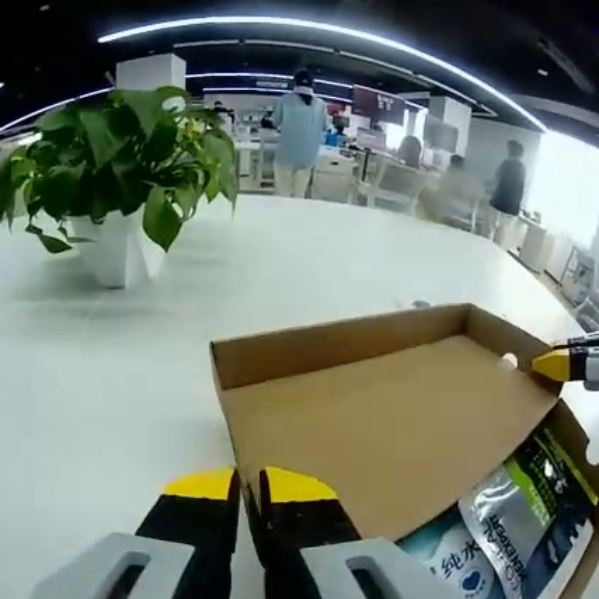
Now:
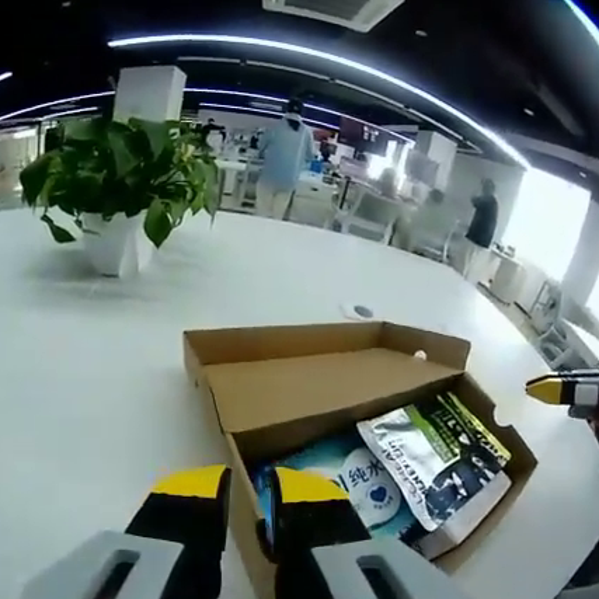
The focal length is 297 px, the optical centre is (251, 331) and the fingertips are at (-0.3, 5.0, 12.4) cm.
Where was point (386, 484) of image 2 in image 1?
[480, 568]
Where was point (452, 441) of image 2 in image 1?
[549, 495]
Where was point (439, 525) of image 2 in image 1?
out of view
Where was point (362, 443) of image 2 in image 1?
[459, 521]
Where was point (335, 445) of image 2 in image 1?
[432, 529]
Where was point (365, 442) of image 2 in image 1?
[463, 519]
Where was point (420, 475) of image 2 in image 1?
[519, 554]
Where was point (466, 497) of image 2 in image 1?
[557, 564]
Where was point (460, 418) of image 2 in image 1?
[555, 460]
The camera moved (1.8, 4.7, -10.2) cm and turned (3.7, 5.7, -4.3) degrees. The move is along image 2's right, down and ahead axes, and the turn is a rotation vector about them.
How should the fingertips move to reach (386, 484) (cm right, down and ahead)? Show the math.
Match in image 1: (480, 568)
Lens distortion: too large to triangulate
Estimated depth ≈ 20.7 cm
Right of the camera ≈ 11.4 cm
Down from the camera ≈ 12.9 cm
Offset = (right, down, depth) − fingertips = (11.4, 12.9, 20.7) − (-0.3, 5.0, 12.4) = (11.7, 7.9, 8.3) cm
Between the fingers? no
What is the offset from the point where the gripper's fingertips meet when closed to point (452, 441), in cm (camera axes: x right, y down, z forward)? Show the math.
Match in image 1: (549, 495)
Lens distortion: too large to triangulate
Estimated depth ≈ 22.5 cm
Right of the camera ≈ 19.6 cm
Down from the camera ≈ 10.7 cm
Offset = (right, down, depth) − fingertips = (19.6, 10.7, 22.5) − (-0.3, 5.0, 12.4) = (19.9, 5.7, 10.1) cm
Between the fingers? no
